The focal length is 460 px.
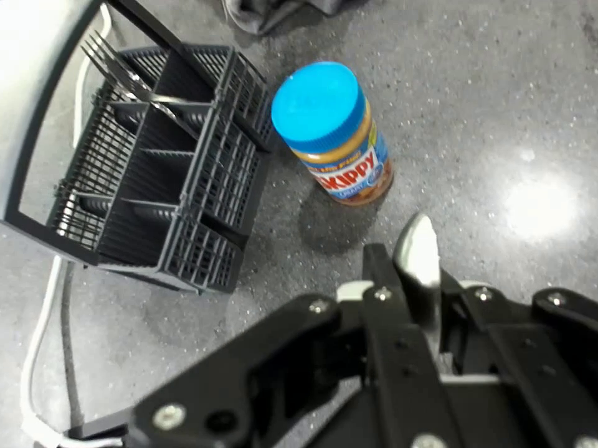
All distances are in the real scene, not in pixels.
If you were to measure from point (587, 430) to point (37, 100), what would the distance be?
378 mm

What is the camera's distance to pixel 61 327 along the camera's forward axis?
1.757 feet

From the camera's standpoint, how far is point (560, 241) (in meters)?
0.366

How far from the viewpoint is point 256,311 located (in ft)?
1.471

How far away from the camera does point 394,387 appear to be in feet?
0.277

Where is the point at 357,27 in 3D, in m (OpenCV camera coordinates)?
(0.066, -0.222, 0.512)

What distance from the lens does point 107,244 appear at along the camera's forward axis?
1.342 feet

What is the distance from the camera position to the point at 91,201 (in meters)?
0.449

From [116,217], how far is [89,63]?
384 millimetres

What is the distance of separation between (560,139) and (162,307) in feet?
1.374

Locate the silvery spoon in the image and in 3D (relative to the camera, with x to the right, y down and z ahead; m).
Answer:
(419, 249), at (0.041, 0.009, 0.154)

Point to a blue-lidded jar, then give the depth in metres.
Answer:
(317, 106), 0.333 metres

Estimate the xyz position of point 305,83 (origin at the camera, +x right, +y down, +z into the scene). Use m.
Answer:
(0.005, -0.107, 0.347)

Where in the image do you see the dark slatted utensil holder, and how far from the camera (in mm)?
[224, 175], 422 mm

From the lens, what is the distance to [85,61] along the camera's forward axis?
0.686 metres

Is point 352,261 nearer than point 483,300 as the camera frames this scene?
No

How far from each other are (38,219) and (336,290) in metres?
0.426

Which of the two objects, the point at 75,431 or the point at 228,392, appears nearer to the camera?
the point at 228,392

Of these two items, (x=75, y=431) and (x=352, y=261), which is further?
(x=75, y=431)

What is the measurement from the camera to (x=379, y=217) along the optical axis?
432 mm
